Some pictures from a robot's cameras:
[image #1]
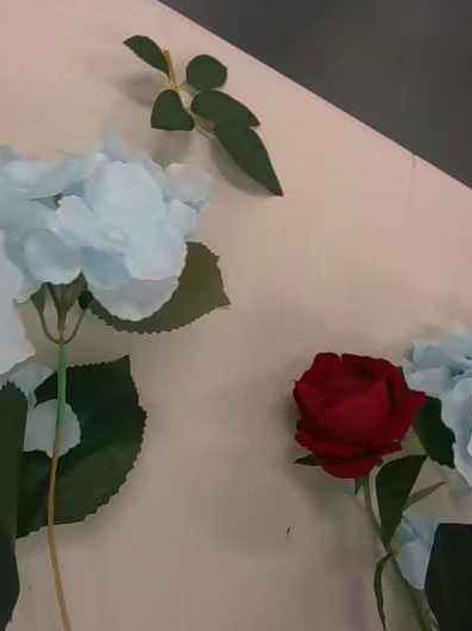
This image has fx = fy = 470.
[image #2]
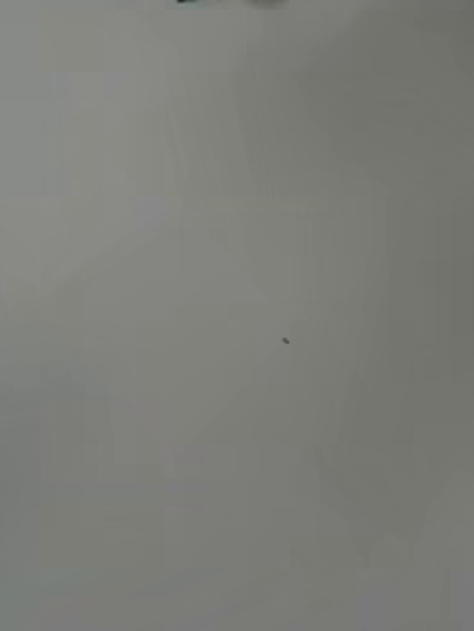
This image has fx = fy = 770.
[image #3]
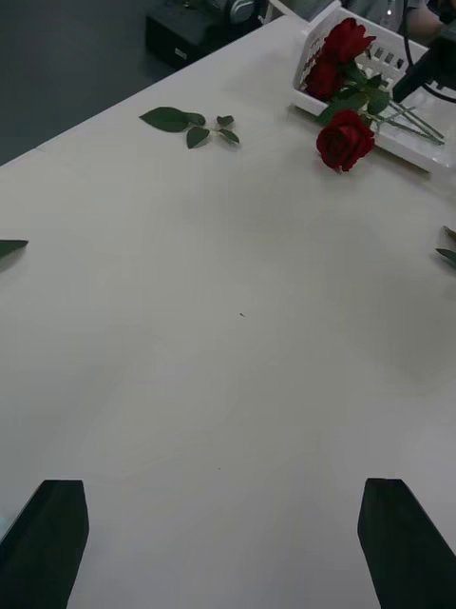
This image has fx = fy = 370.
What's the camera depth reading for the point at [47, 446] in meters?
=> 0.31 m
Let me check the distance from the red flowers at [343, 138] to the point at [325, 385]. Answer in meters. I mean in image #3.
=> 0.41 m
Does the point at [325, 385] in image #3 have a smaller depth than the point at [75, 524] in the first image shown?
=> no
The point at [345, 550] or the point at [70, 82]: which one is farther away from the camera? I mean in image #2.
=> the point at [70, 82]
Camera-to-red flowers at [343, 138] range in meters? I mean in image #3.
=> 0.59 m
